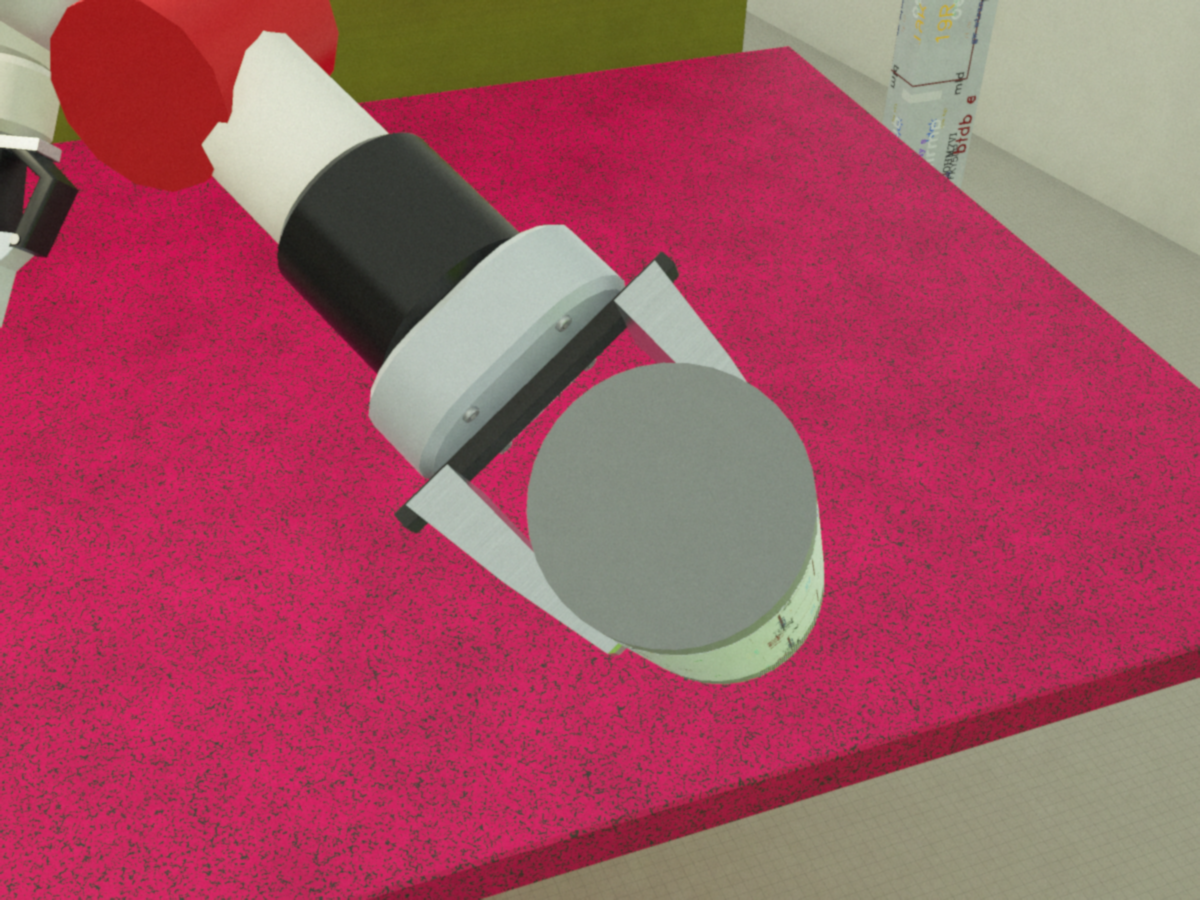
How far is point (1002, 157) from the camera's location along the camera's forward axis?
3.265 m

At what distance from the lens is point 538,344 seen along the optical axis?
0.391 m

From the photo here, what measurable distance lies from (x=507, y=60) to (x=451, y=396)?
1.162 metres

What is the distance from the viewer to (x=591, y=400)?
1.019 feet

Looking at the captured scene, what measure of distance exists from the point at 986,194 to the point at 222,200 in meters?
2.267

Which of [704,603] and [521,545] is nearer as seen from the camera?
[704,603]

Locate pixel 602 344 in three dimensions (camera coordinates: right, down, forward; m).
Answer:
(0.001, -0.029, 0.409)

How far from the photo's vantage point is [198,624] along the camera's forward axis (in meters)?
0.807

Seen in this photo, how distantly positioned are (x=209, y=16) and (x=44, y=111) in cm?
26.7

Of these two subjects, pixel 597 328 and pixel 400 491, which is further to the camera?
pixel 400 491

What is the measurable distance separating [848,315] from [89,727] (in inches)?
23.31

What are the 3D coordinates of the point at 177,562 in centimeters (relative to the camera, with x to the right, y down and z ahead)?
(-23.9, 6.4, 84.5)

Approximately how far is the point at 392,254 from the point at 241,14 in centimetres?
9.2

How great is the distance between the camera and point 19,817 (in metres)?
0.702

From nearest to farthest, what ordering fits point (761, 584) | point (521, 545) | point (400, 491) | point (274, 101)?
1. point (761, 584)
2. point (521, 545)
3. point (274, 101)
4. point (400, 491)

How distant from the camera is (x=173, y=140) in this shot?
42.9 centimetres

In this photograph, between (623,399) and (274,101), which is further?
(274,101)

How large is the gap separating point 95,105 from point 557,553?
0.729 feet

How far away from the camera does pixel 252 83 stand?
0.418m

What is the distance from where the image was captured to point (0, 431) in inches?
36.80

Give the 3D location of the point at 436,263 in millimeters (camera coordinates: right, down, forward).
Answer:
(-43, -49, 392)

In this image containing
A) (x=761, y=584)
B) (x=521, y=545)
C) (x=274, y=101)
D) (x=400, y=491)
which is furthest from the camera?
(x=400, y=491)

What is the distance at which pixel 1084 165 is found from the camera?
3.121 m
